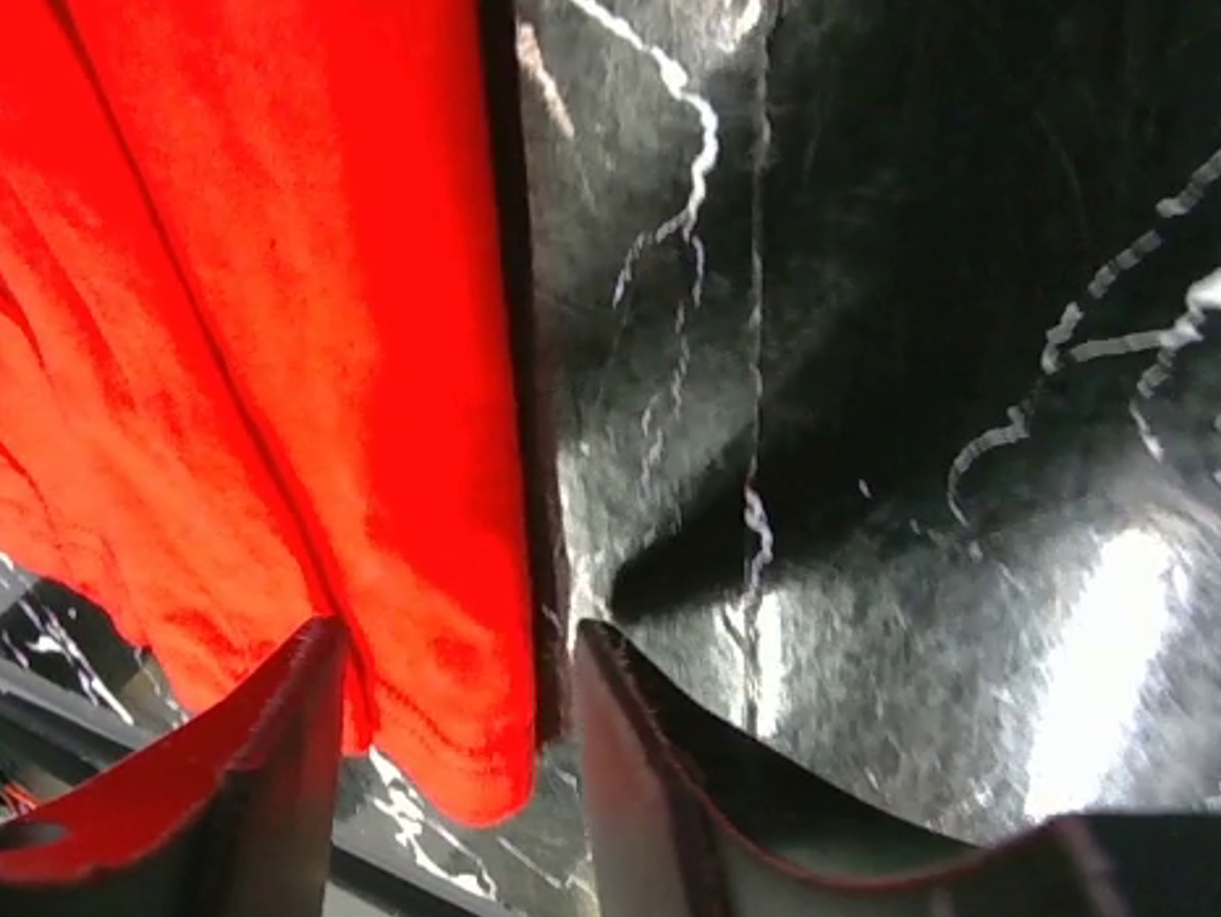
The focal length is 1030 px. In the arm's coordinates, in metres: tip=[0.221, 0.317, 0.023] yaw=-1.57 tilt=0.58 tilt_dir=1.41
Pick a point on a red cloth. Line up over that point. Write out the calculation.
Red cloth: at (72, 192)
Going straight down, the gripper lands at: (475, 622)
Offset right in the image ≈ -0.062 m
Offset up in the image ≈ 0.053 m
Image right, in the arm's axes = (cos(yaw), sin(yaw)) = (cos(-1.57), sin(-1.57)) = (0.001, -1.000)
Image up, in the arm's axes = (-sin(yaw), cos(yaw)) = (1.000, 0.001)
Move = offset right * image right + offset up * image up = -0.062 * (0.001, -1.000) + 0.053 * (1.000, 0.001) = (0.053, 0.062) m
Goal = tip + move = (0.221, 0.317) + (0.053, 0.062) = (0.274, 0.379) m
Distance to move = sqrt(0.053^2 + 0.062^2) = 0.082 m
Lined up before the move (within 0.02 m)? 0.082 >= 0.02, so no
